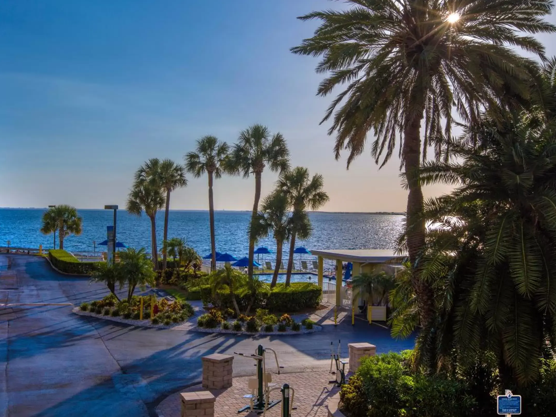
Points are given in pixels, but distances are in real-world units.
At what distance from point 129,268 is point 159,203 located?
22176mm

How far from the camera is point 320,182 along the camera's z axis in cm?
3279

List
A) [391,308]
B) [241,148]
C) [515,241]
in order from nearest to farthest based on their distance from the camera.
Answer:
[515,241]
[391,308]
[241,148]

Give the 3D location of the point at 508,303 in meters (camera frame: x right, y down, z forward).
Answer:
(4.11, 1.69, 9.97)

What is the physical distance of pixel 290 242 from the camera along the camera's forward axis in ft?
109

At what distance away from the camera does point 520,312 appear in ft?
32.8

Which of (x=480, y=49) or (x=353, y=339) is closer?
(x=480, y=49)

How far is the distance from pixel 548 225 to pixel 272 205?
21.5 meters

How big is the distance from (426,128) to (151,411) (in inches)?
385

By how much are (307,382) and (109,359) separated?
6353 millimetres

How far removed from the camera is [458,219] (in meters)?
11.2

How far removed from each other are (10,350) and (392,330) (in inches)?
501

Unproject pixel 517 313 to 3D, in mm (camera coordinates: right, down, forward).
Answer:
(4300, 1887, 9989)

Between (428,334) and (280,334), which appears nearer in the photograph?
(428,334)

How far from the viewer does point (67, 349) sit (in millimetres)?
18572

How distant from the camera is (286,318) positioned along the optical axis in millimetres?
23192

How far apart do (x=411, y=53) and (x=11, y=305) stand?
75.7 feet

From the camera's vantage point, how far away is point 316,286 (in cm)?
2906

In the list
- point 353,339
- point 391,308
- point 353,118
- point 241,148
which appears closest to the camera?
point 353,118

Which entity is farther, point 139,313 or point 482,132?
point 139,313

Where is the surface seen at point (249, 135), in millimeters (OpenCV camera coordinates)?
(-1733, -4429, 34018)

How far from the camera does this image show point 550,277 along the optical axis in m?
9.62

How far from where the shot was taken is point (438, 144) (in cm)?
1434
